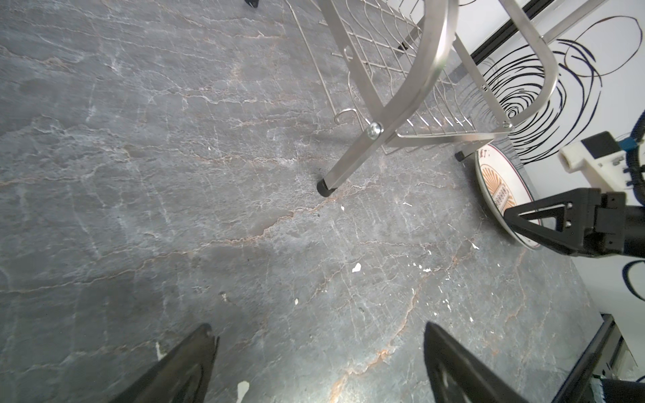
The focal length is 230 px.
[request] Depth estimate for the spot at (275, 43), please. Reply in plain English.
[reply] It's 25.7 cm away.
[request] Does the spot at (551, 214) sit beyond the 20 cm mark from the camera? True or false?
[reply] true
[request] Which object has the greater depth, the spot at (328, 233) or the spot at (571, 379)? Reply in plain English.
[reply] Probably the spot at (571, 379).
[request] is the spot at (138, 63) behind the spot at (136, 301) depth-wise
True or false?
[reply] true
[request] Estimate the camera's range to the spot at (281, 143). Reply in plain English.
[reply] Approximately 21.0 cm.
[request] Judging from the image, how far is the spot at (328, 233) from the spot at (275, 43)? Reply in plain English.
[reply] About 21.2 cm, straight-line.
